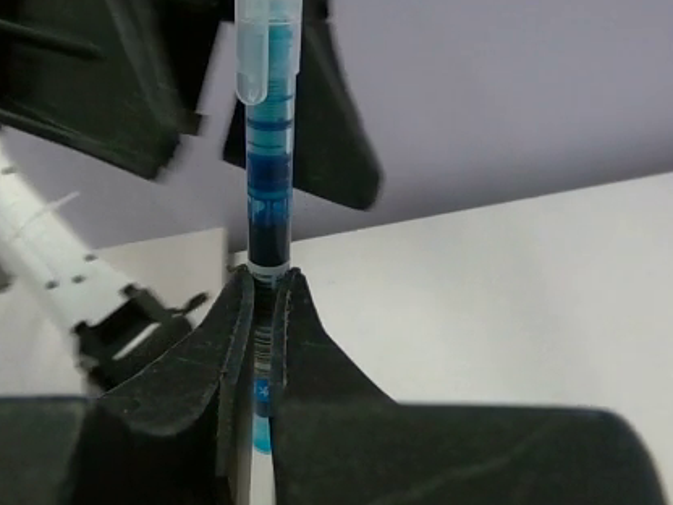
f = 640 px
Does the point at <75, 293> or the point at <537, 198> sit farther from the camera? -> point at <537, 198>
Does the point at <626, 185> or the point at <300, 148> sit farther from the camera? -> point at <626, 185>
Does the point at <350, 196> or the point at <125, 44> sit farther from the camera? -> point at <350, 196>
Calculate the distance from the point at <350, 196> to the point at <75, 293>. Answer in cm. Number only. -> 34.1
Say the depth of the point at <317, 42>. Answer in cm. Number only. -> 20.5
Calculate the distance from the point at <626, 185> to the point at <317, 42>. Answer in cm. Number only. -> 65.1
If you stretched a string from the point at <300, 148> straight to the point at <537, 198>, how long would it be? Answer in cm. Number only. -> 61.4
